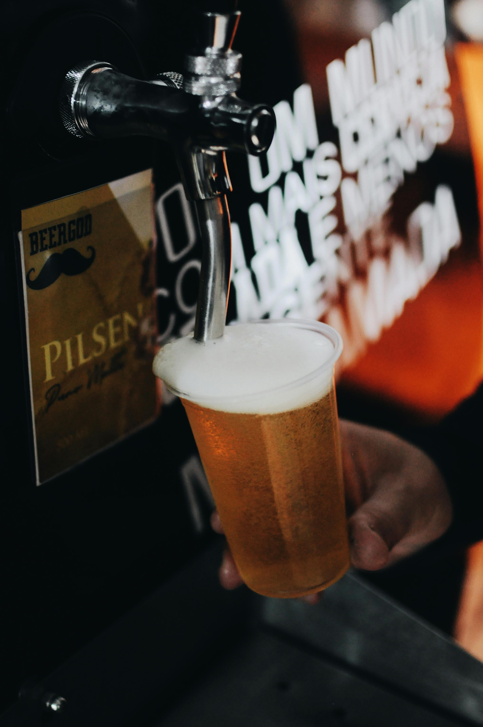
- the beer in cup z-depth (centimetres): 49
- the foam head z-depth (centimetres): 50
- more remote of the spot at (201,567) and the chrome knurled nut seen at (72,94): spot at (201,567)
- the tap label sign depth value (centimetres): 54
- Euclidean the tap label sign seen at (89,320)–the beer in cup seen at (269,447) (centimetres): 12
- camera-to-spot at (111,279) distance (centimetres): 55
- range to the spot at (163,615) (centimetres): 64
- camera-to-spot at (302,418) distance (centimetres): 50
